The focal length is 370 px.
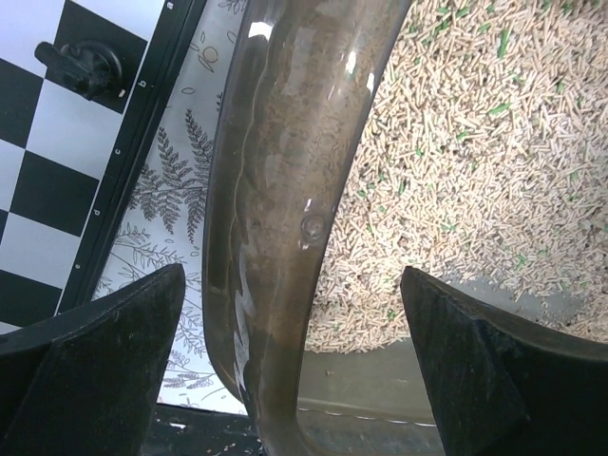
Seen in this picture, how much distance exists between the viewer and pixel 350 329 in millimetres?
247

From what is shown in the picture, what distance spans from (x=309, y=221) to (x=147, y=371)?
0.225ft

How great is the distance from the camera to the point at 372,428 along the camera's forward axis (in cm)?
19.7

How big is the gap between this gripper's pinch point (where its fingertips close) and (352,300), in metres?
0.103

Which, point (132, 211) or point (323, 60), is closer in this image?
point (323, 60)

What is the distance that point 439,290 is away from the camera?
11.3 centimetres

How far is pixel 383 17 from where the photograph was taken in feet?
0.289

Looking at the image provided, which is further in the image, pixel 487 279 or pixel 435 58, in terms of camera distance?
pixel 487 279

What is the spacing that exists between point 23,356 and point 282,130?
7.5 centimetres

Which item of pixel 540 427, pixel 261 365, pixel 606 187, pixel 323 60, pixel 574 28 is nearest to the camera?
pixel 540 427

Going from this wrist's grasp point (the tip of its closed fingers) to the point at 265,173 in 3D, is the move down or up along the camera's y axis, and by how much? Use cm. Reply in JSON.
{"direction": "up", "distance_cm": 3.4}

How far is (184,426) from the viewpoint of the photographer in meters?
0.293

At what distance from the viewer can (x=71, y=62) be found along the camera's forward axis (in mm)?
133

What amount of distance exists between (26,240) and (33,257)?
1.0cm

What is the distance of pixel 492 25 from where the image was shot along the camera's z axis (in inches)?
7.15

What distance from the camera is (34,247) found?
7.78 inches

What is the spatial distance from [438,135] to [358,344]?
0.469 ft

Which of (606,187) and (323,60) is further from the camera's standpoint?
(606,187)

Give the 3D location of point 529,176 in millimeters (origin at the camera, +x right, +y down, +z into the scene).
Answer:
(138, -33, 219)

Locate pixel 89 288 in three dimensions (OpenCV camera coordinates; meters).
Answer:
(-0.118, 0.032, 0.211)

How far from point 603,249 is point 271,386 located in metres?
0.254

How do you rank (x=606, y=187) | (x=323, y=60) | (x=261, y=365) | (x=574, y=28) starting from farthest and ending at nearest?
(x=606, y=187)
(x=574, y=28)
(x=261, y=365)
(x=323, y=60)

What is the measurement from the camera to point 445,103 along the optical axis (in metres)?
0.196

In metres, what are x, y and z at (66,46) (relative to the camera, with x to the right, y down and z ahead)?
(-0.092, -0.074, 0.147)

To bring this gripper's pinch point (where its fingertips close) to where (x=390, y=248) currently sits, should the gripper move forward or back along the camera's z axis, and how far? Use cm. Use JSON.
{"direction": "forward", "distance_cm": 8.3}

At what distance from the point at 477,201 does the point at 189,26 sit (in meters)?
0.181

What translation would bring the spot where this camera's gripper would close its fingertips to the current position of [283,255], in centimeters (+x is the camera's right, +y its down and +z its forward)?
(-0.2, -1.1, -4.0)
